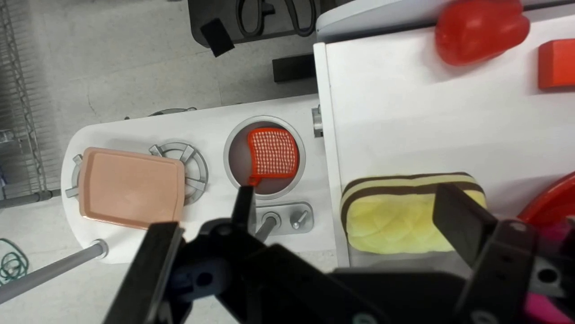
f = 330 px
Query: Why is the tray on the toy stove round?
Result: It isn't round; it's rectangular.
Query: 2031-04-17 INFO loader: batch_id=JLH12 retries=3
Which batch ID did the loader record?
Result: JLH12
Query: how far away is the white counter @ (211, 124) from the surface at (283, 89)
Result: My estimate is 44.6 centimetres.
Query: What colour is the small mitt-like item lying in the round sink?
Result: Red-orange with a pale pattern
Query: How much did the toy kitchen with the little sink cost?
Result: The photo can't tell me that.
